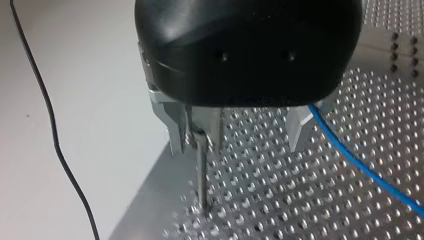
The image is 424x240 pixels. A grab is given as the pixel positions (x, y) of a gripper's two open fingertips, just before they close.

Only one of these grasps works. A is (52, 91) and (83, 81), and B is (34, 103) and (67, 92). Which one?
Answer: B

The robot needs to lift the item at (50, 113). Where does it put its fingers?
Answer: [[36, 99], [62, 90]]

